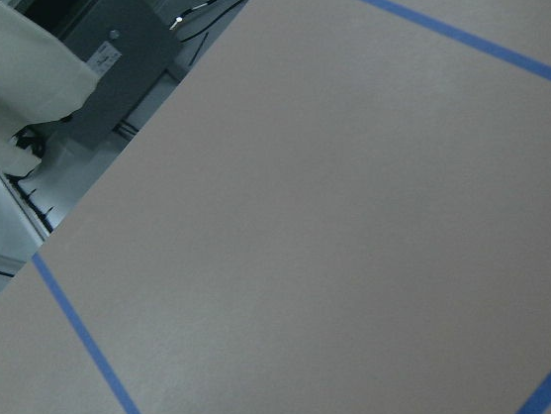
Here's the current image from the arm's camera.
Operator: point column 471, row 367 further than 16 cm from cam
Robot: Yes
Operator: camera-to-point column 142, row 51 minus camera-to-point column 297, row 244, in centimetres?
Robot: 96.7
Operator: Could you figure out which of point column 118, row 160 and point column 270, row 194 is farther away?
Robot: point column 118, row 160
Operator: For the log: distance between point column 297, row 244 and point column 286, row 40, in centimetres?
Robot: 20.7
Operator: What's the z-distance of point column 286, row 40 from the camera, in centimetres?
Robot: 44.5
Operator: I'm wondering how far point column 471, row 367 is from point column 142, row 51. I need it in centimetres.
Robot: 128.6
